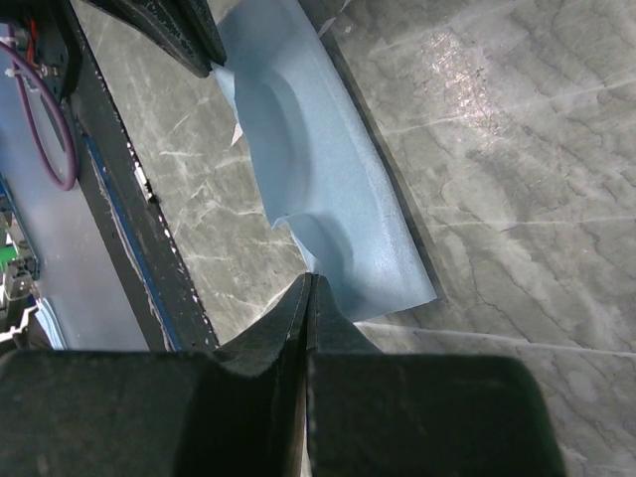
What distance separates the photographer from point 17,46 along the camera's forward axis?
13.76 inches

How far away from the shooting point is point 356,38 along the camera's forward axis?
0.471ft

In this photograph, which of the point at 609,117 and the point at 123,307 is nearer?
the point at 609,117

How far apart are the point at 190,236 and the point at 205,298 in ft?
0.145

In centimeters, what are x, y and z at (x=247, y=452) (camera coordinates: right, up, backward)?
(-1.0, -2.9, -5.1)

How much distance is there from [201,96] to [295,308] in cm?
15.8

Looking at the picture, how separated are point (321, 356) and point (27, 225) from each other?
700mm

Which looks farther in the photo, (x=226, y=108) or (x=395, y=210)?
(x=226, y=108)

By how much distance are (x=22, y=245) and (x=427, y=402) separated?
2.543ft

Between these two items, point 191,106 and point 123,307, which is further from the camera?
point 123,307

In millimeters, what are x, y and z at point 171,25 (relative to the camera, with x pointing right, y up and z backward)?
(-51, 71, -129)

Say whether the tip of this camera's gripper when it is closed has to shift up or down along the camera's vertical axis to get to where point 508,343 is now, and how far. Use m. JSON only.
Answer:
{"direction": "down", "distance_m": 0.018}

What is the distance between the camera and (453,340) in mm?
146

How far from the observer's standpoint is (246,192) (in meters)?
0.208

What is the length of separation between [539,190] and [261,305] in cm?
15.7

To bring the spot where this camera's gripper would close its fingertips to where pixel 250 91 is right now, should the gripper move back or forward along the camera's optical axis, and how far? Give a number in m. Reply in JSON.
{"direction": "forward", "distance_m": 0.021}

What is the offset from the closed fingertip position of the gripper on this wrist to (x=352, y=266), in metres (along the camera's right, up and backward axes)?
(0.016, 0.006, -0.011)

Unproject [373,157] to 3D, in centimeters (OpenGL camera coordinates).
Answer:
(1.8, 3.0, -14.7)

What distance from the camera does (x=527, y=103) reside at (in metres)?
0.112

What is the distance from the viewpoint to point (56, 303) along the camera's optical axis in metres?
0.572

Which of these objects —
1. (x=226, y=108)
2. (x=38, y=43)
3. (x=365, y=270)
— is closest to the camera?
(x=365, y=270)

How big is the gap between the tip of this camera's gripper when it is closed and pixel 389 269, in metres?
0.030

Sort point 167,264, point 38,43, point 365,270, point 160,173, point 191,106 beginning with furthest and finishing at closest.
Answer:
1. point 38,43
2. point 167,264
3. point 160,173
4. point 191,106
5. point 365,270

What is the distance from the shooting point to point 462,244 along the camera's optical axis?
0.135 m

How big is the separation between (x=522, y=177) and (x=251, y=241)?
142 millimetres

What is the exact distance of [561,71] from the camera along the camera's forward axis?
0.343ft

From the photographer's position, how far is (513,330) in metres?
0.130
